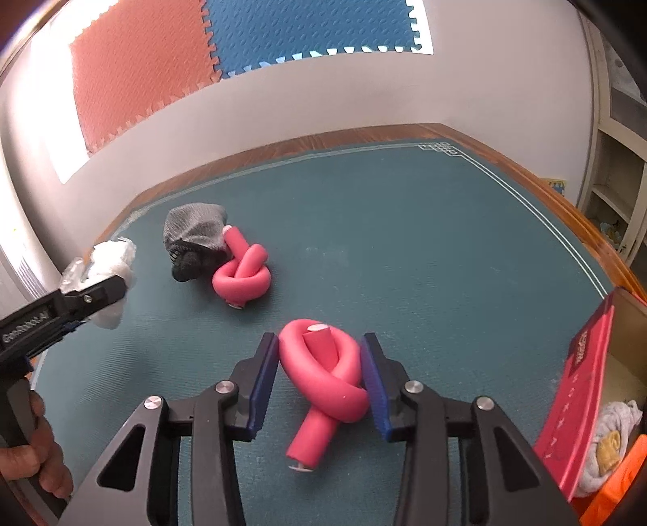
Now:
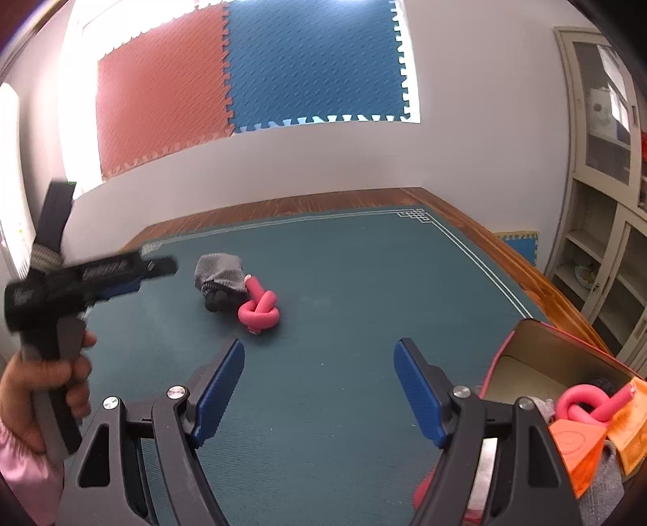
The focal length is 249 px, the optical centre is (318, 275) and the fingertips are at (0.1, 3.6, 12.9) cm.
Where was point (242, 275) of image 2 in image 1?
[221, 228]
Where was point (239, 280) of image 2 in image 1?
[216, 234]
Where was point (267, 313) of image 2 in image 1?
[251, 277]
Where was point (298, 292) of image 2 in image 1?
[301, 242]
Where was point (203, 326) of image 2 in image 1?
[176, 299]
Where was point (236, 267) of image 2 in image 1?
[214, 218]
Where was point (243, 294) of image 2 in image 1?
[221, 253]
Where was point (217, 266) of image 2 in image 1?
[189, 221]
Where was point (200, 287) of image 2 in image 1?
[169, 250]
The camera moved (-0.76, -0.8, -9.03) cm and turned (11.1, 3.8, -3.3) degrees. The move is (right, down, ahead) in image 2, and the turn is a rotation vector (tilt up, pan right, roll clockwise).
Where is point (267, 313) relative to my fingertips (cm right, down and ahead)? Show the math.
In image 1: (251, 277)
Lens distortion: small
Corrected for the turn = (251, 277) rotated by (-11.1, -3.8, 3.3) degrees = (230, 322)
Disparity in x = 230 − 267 = -37 px
Pixels from centre = 230 − 318 = -88 px
Depth = (focal length × move right − pixels from centre × move ahead) / disparity = (249 × (-0.76) − (-88) × (-9.03)) / (-37) = (-189.24 − 794.64) / (-37) = -983.88 / (-37) = 26.6 cm
Right of the camera ≈ -5.6 cm
Down from the camera ≈ 4.1 cm
Offset = (right, down, depth) − fingertips = (-5.6, 4.1, 26.6) − (0.1, 3.6, 12.9) = (-5.7, 0.5, 13.7) cm
If I closed now, would that point be between the fingertips? no
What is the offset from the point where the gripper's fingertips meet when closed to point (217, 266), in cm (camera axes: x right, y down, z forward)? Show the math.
In image 1: (189, 221)
Lens distortion: too large to triangulate
Depth ≈ 30.5 cm
Right of the camera ≈ -13.2 cm
Down from the camera ≈ -1.1 cm
Offset = (right, down, depth) − fingertips = (-13.2, -1.1, 30.5) − (0.1, 3.6, 12.9) = (-13.3, -4.7, 17.6) cm
If I closed now, would that point be between the fingertips? no
